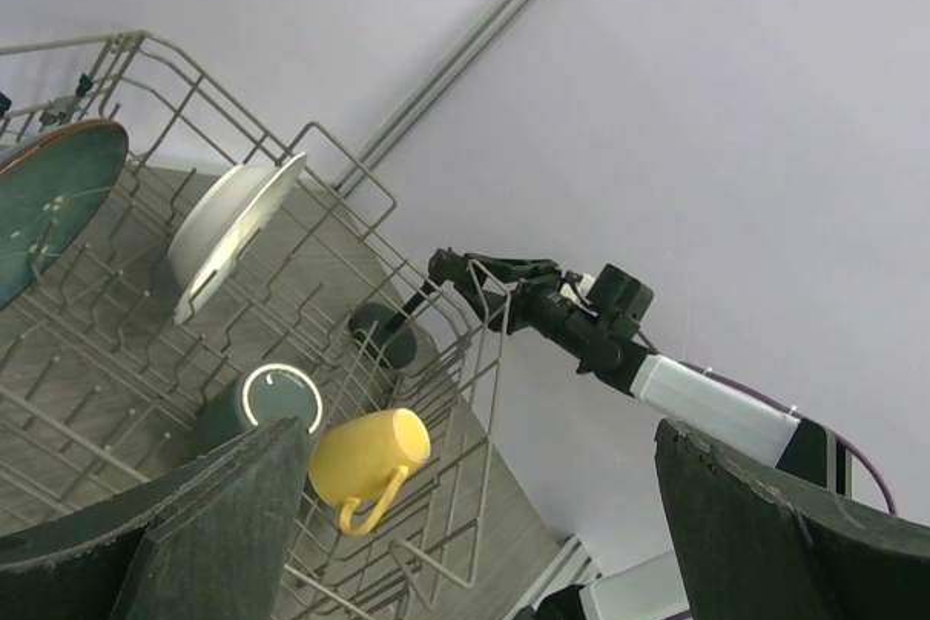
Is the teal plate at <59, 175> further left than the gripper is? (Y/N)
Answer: Y
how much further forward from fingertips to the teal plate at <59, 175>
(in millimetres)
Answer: Around 286 millimetres to go.
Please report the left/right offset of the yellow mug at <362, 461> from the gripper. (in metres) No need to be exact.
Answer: Close to 0.12 metres left.
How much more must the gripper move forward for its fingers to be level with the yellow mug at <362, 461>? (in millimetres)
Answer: Roughly 199 millimetres.
